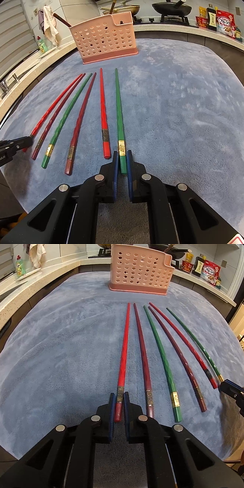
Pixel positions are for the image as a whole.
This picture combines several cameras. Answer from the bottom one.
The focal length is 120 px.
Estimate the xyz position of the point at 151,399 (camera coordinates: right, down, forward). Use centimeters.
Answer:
(3.5, 4.0, 13.0)

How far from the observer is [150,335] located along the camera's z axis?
0.190m

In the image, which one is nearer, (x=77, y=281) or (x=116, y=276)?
(x=116, y=276)

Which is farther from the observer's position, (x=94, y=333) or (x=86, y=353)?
(x=94, y=333)

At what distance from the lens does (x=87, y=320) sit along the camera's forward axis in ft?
0.633

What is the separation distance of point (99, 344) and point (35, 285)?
0.352 m

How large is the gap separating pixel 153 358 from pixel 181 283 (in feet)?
2.623

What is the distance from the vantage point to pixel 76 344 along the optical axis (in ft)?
0.536

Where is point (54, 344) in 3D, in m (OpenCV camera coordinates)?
(-0.106, -0.034, 0.160)

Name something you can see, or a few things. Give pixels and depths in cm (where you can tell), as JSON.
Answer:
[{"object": "pink holder", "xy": [140, 270], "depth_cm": 22.7}, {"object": "dark red chopstick", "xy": [142, 349], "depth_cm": 16.8}, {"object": "green chopstick", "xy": [161, 350], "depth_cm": 17.1}, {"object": "green soap bottle", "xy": [20, 267]}, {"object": "soft blue cloth", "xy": [53, 356], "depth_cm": 14.8}, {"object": "bright red chopstick", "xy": [125, 341], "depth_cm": 17.4}]

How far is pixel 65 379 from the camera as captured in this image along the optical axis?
0.134m

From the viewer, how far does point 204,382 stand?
15.4 cm

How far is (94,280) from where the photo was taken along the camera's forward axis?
0.322 metres

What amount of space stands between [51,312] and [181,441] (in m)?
0.299

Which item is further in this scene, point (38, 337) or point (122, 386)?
point (38, 337)

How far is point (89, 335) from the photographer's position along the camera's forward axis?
17.5 cm

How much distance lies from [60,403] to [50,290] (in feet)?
1.525

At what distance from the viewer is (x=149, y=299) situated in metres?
0.270
